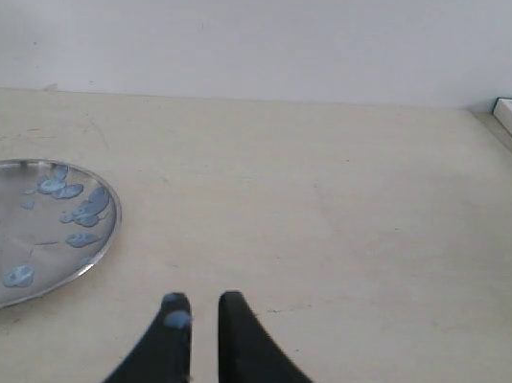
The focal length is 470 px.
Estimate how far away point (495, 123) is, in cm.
63.3
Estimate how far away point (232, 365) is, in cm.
8.6
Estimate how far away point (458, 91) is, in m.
0.647
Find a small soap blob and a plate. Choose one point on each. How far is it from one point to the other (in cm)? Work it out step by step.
Small soap blob: at (20, 276), depth ≈ 34.5 cm
Plate: at (1, 233), depth ≈ 38.6 cm
Offset across the image ≈ 4.3 cm
Depth offset = 38.6 - 34.5 = 4.1 cm
Straight-line distance = √(offset across the image² + depth offset²) = √(4.3² + 4.1²) = 5.9 cm
